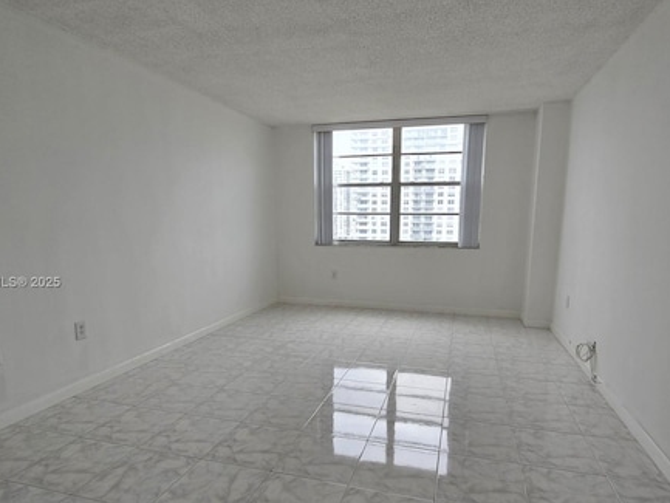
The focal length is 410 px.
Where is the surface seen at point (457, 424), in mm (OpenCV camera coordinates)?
(684, 968, 2194)

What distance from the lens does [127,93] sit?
3.11 meters

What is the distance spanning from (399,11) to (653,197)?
5.33ft

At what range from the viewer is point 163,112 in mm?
3452

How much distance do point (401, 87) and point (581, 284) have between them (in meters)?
2.18

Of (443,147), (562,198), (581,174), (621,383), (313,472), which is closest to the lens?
(313,472)

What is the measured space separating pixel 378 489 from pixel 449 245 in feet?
11.6

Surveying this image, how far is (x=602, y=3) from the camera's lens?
6.98ft

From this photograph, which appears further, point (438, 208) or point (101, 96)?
point (438, 208)

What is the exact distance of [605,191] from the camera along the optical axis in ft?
9.10

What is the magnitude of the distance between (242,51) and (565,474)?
10.00 ft

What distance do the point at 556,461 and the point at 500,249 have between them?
3082 millimetres

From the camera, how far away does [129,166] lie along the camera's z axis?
313 cm

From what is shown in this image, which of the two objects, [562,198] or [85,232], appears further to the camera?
[562,198]

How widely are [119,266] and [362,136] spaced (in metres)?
3.13

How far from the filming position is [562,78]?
3261 millimetres

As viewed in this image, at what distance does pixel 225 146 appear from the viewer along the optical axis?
431 cm

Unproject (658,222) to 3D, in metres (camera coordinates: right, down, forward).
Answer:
(1.60, -0.14, 1.97)

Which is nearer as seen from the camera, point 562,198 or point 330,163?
point 562,198

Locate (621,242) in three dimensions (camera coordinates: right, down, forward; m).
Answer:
(1.73, -0.05, 2.42)

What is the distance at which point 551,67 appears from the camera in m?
3.03

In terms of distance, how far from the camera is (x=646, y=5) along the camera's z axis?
6.98ft

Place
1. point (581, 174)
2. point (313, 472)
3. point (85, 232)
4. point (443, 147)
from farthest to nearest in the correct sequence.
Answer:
point (443, 147) → point (581, 174) → point (85, 232) → point (313, 472)
